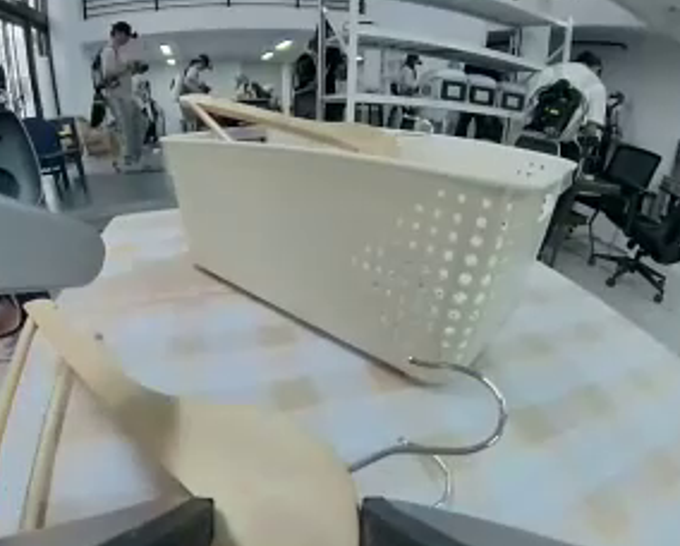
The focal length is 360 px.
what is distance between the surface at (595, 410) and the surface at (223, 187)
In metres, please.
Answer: 0.341 metres.
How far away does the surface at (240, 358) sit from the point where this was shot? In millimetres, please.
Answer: 259 millimetres.
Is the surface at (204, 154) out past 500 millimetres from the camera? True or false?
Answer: False.
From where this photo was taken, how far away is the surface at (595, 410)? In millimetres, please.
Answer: 232 millimetres.
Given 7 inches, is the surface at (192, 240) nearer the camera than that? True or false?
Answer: False.
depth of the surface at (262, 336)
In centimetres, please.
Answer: 28.7 centimetres.
